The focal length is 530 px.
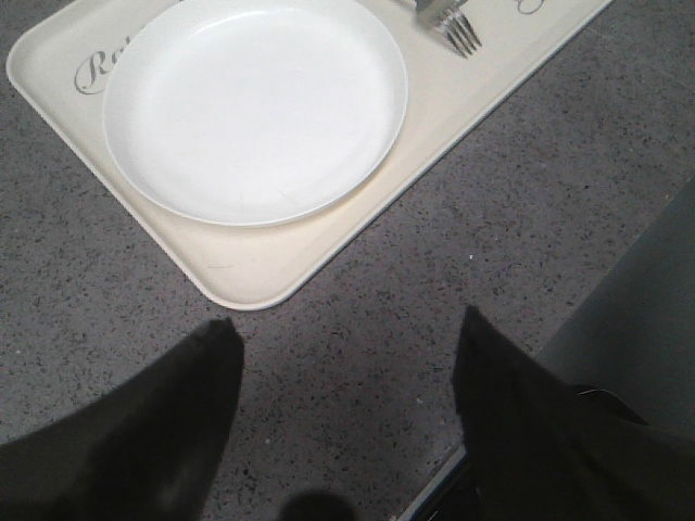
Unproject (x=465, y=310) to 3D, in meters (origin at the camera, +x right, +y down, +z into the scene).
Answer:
(0.061, 0.039, 0.277)

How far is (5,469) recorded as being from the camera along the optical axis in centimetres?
6.5

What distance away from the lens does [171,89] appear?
0.349m

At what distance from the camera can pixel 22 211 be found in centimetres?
32.0

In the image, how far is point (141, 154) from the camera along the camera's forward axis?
324 mm

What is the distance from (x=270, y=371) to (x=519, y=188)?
17.3 cm

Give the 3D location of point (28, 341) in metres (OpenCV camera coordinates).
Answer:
(-0.170, 0.056, 0.286)

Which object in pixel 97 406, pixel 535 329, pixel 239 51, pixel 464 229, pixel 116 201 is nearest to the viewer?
pixel 97 406

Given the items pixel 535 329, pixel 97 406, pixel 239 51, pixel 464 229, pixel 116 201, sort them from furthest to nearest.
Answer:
pixel 239 51 > pixel 116 201 > pixel 464 229 > pixel 535 329 > pixel 97 406

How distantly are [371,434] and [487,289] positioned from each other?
96 millimetres

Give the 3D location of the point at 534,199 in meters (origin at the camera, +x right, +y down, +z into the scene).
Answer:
(0.107, -0.021, 0.306)

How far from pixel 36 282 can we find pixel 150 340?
7.7 cm

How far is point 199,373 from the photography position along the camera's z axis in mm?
96

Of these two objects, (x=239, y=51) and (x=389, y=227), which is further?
(x=239, y=51)

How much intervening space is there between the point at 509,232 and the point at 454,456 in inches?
4.79

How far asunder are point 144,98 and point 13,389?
18.5 centimetres

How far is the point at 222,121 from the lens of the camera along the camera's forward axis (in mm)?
336

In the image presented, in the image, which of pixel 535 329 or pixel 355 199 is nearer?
pixel 535 329

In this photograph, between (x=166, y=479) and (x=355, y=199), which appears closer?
(x=166, y=479)

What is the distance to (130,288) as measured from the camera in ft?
0.970

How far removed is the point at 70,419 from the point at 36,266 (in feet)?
0.873

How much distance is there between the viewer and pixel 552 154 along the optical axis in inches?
12.50

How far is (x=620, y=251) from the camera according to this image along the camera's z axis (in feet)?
0.949
